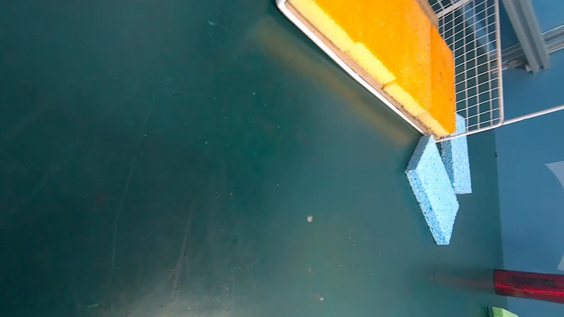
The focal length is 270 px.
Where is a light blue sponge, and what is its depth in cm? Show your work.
Position in the image: (426, 174)
Endpoints: (416, 147), (451, 235)
Apparent size = √((451 − 416)² + (235 − 147)²) = 95 px
Real size ≈ 12.6 cm
Depth = focal length × real size ÷ apparent size = 270 × 12.6 ÷ 95 = 35.8 cm
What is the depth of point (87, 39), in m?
0.129
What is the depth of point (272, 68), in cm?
20.2
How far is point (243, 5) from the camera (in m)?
0.189
